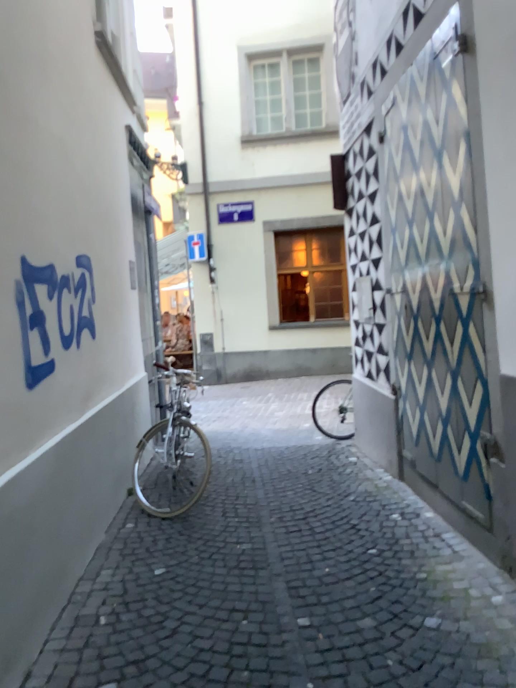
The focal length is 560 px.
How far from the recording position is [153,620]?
2508 mm

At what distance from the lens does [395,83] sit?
3.67 m

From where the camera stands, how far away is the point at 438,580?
109 inches

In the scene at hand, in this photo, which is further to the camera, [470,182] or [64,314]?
[64,314]

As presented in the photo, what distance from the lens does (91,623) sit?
8.16 feet

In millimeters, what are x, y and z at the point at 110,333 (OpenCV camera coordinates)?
(-1111, -24, 4273)

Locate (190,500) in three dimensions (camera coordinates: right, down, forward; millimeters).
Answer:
(-477, 1182, 4078)

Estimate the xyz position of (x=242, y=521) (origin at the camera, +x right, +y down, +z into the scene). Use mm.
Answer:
(-100, 1231, 3756)

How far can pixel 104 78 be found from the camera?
4.75 m

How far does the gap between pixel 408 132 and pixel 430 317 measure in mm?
1167

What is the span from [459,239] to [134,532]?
261 centimetres

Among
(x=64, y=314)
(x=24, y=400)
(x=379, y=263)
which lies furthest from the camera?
(x=379, y=263)

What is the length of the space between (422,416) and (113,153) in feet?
11.1

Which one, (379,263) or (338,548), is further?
(379,263)

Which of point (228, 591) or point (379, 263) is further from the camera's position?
point (379, 263)

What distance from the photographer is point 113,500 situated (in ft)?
12.8

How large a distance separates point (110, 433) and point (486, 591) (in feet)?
8.40

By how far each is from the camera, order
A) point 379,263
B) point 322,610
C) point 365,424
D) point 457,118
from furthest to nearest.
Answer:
point 365,424 → point 379,263 → point 457,118 → point 322,610

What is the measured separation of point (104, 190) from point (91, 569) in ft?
9.22

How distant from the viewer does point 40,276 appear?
2.73 metres

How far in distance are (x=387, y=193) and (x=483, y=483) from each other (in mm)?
2166

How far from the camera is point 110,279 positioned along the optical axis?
439cm

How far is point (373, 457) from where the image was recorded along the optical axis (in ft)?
15.5
